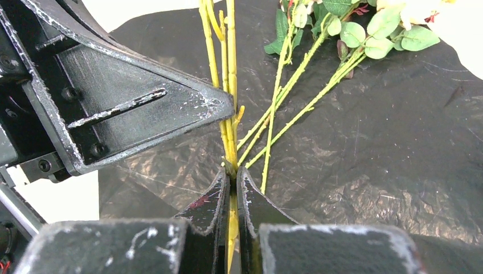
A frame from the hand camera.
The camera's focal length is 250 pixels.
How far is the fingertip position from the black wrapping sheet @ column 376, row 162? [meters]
It measures 0.243 m.
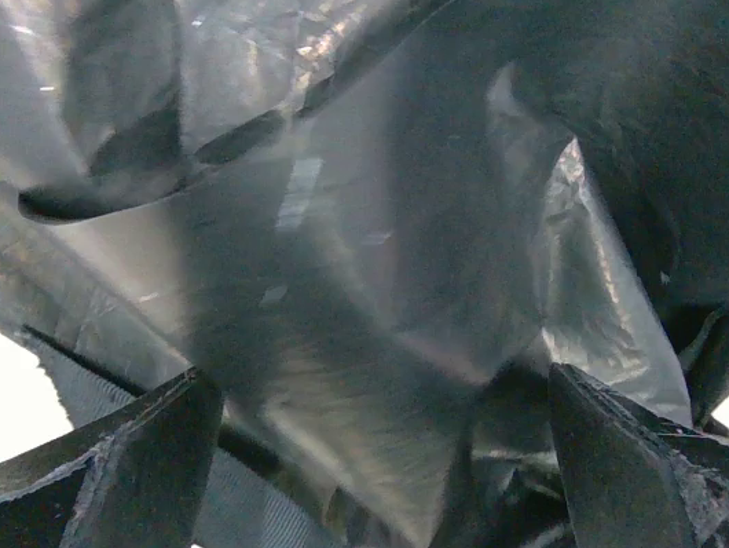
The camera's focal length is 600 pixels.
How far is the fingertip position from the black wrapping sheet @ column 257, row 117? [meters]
It measures 0.075 m.
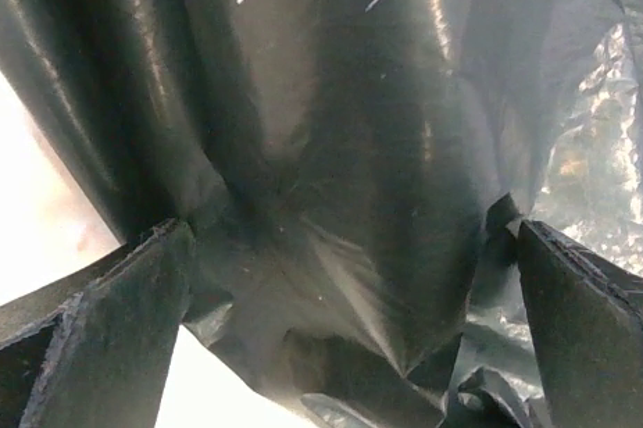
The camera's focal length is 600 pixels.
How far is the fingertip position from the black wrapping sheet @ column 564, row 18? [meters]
It measures 0.070 m.
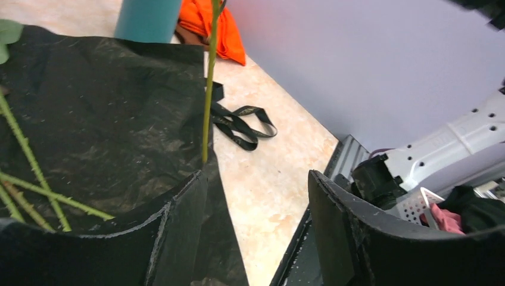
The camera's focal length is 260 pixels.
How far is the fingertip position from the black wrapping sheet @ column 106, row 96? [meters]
It measures 0.358 m.
